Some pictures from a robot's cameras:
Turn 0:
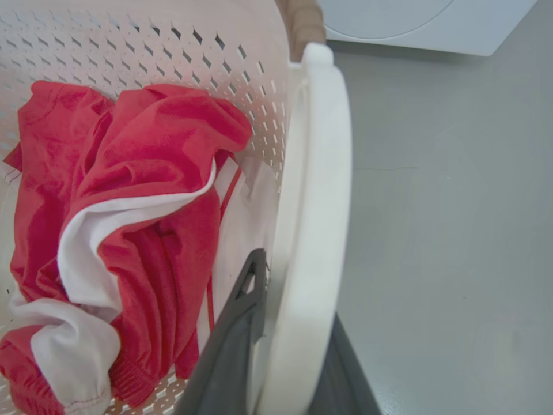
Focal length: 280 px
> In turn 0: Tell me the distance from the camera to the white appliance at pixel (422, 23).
From where the picture was taken, the white appliance at pixel (422, 23) is about 0.182 m away.
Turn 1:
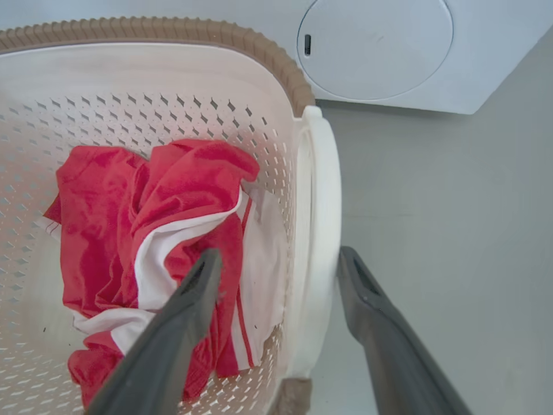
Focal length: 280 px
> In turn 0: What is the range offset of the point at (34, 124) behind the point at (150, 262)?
The camera's distance to the point at (34, 124) is greater than its distance to the point at (150, 262) by 0.049 m.
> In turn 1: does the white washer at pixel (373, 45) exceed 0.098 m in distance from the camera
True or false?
True
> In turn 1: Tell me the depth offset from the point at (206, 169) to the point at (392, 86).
Behind the point at (206, 169), at a greater camera distance, sits the point at (392, 86), by 0.059 m.
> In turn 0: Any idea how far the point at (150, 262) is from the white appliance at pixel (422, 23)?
The point at (150, 262) and the white appliance at pixel (422, 23) are 0.224 m apart.
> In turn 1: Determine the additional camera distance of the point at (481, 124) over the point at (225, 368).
Relative to the camera, the point at (481, 124) is deeper than the point at (225, 368) by 0.089 m.
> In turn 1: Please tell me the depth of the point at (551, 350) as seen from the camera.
In camera coordinates, the point at (551, 350) has a depth of 0.227 m.
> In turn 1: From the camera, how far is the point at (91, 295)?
The picture puts the point at (91, 295) at a depth of 0.203 m.
